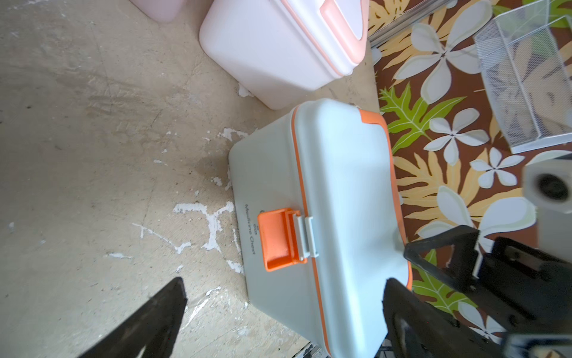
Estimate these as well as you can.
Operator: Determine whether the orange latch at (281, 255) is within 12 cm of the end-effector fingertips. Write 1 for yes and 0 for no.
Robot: 1
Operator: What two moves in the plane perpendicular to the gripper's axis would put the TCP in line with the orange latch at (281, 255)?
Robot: left 0.3 cm / down 4.8 cm
